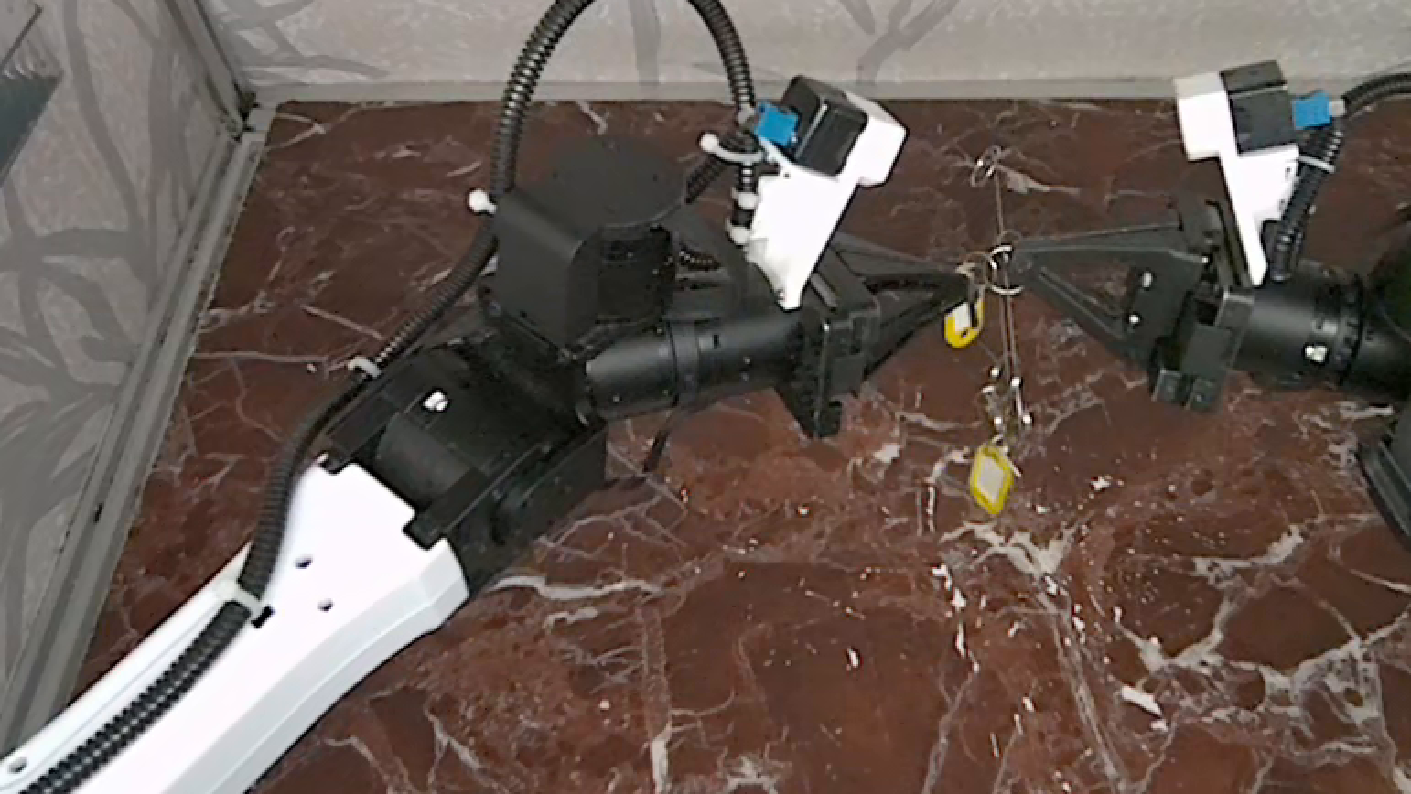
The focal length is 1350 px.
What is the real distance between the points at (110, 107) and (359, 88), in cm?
22.7
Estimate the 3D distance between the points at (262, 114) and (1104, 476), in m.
0.82
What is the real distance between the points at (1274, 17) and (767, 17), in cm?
46.4
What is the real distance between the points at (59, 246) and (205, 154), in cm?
24.9
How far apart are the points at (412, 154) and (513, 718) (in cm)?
52.9
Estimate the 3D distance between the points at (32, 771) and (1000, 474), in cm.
41.2
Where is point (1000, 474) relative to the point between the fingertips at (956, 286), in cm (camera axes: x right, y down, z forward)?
2.2, 9.2, 0.7
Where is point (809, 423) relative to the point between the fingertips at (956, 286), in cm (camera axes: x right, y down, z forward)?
-7.0, 5.6, -6.4
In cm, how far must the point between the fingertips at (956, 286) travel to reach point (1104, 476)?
40.0
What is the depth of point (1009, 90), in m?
1.26
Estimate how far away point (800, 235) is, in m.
0.57
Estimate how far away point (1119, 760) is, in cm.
86.2
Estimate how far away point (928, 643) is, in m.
0.91
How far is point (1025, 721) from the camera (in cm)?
87.6
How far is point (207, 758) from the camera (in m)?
0.44
